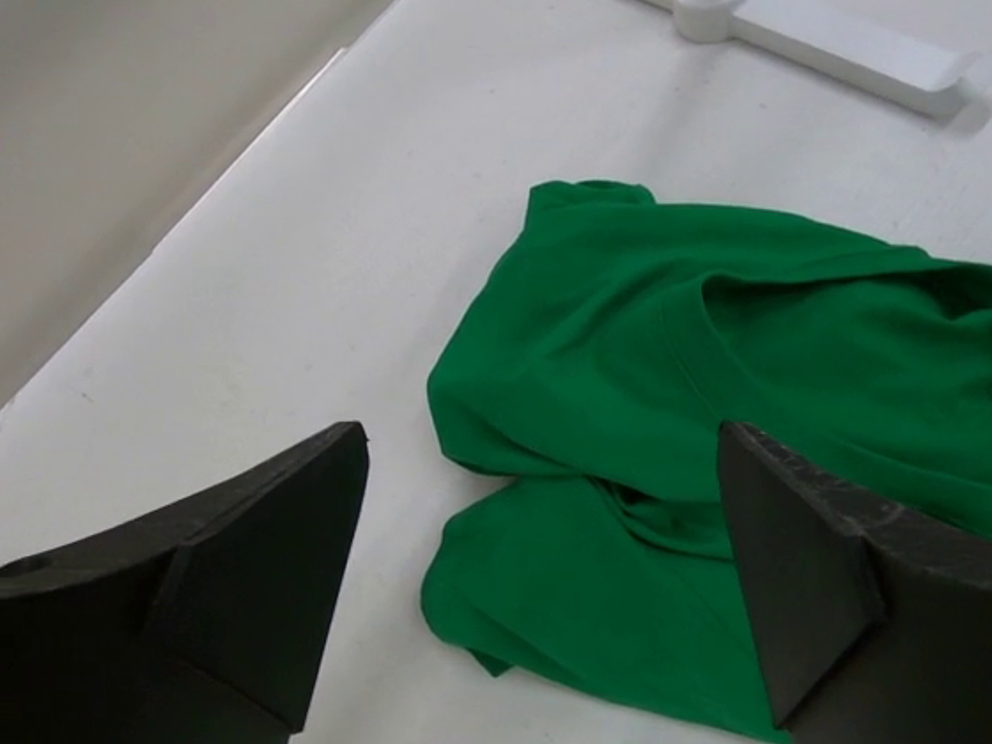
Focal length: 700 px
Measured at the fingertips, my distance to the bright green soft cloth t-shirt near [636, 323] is 15 cm.
